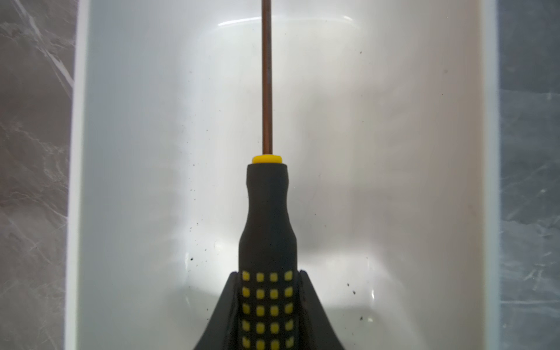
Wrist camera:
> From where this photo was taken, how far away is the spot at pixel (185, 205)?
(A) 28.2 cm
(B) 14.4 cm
B
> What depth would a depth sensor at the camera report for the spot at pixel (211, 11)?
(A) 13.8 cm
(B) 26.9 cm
A
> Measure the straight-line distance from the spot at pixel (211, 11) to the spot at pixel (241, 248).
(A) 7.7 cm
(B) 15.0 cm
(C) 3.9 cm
B
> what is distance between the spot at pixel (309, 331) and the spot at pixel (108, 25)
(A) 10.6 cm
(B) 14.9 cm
B
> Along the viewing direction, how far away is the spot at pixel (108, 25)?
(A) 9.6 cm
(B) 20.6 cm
A
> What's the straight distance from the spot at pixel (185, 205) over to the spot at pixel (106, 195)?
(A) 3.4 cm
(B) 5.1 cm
B
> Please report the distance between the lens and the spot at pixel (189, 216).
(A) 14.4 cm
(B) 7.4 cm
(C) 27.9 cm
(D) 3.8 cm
A
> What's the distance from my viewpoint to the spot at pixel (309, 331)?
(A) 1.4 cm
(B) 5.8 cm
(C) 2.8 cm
B
